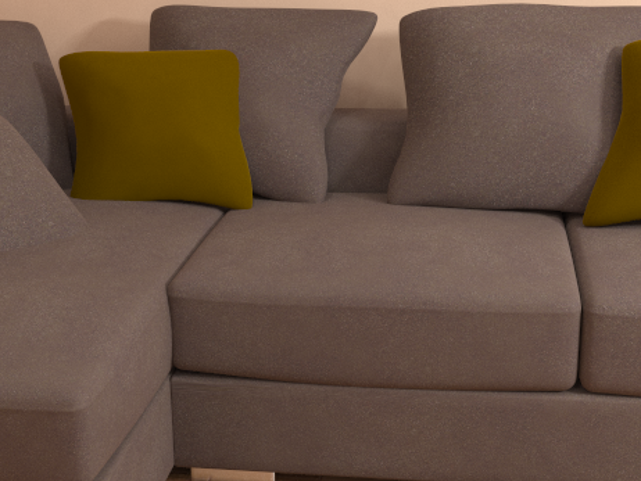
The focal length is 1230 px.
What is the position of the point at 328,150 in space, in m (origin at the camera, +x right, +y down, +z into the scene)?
(0.02, -0.28, 3.86)

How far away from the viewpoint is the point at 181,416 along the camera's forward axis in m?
3.09

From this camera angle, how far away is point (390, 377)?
297cm

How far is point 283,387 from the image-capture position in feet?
9.93

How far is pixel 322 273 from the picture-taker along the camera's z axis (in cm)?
301

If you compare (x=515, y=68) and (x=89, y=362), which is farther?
(x=515, y=68)

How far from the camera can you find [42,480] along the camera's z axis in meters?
2.45

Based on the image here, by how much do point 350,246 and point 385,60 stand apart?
1.23 metres

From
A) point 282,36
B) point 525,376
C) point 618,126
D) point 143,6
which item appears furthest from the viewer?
point 143,6

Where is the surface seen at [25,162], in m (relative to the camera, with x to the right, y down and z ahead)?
(-0.79, -0.21, 3.29)

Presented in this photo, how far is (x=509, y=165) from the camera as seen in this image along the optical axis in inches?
138

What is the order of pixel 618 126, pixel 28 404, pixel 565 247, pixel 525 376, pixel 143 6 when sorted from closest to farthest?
pixel 28 404 → pixel 525 376 → pixel 565 247 → pixel 618 126 → pixel 143 6

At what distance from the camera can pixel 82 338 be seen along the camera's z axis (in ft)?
8.64

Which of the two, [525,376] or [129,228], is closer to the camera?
[525,376]

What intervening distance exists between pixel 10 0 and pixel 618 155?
7.23ft

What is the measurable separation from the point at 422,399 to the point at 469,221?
2.11 ft

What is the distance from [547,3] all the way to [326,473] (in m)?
1.85

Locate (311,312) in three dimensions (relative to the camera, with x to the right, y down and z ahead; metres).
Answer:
(-0.02, 0.17, 2.95)

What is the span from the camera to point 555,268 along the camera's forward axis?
3.05 meters

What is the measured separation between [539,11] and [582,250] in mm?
822

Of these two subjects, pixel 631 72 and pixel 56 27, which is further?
pixel 56 27

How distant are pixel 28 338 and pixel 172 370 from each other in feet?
1.90

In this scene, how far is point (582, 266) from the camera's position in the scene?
10.2 feet
